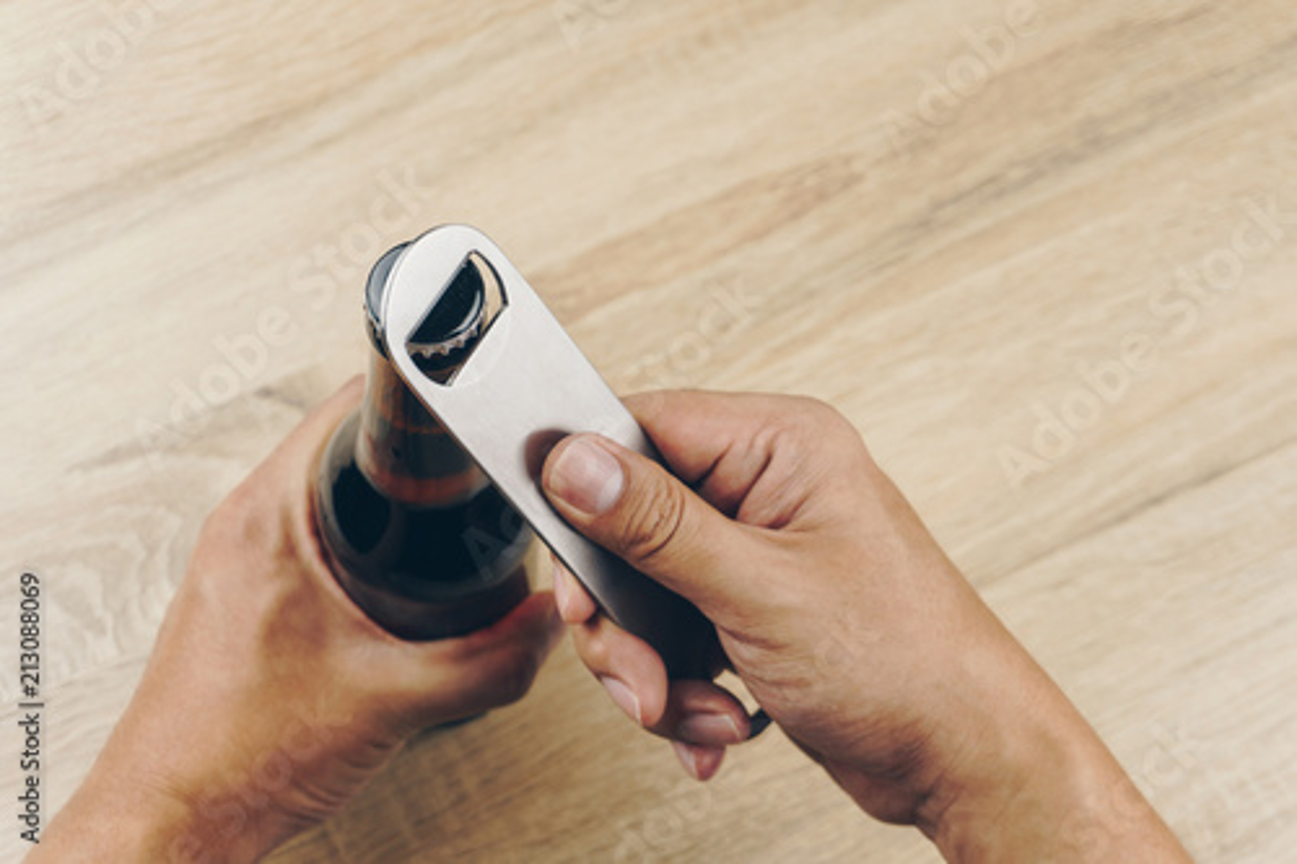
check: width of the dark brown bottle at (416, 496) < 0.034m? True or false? false
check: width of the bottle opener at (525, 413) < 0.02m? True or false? false
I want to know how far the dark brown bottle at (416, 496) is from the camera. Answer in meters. 0.592m
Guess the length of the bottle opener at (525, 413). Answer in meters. 0.149m
